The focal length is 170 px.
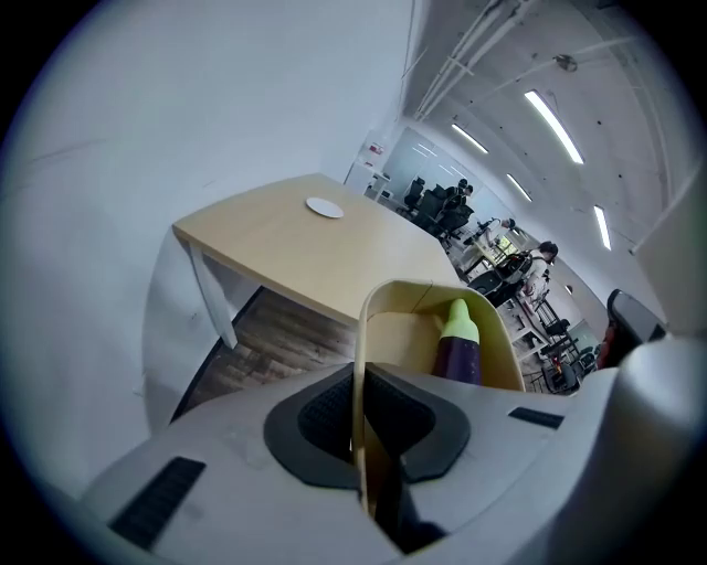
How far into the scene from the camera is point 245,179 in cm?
43.4

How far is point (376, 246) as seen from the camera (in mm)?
588

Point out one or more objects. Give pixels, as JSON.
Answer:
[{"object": "purple eggplant", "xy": [457, 351]}, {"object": "pale yellow bin", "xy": [387, 296]}]

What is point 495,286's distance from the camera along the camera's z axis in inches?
61.40

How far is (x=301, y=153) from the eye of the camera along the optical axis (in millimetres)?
661

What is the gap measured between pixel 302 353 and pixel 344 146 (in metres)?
1.58

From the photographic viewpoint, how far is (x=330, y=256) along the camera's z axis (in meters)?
0.43

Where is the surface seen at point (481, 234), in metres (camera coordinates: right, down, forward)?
(2.702, -1.039, 3.034)

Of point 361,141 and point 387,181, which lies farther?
point 387,181

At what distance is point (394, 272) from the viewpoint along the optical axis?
529mm

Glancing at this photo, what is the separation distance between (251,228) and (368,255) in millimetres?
341

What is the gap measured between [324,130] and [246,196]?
2.050 feet

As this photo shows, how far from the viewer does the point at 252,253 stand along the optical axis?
32.0 cm

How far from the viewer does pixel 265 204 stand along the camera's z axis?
1.514 ft

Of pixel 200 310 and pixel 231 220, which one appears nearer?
pixel 231 220

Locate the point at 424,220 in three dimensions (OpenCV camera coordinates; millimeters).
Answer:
(960, -870, 2146)

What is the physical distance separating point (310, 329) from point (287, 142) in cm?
102.1

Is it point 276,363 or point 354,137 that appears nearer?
point 276,363
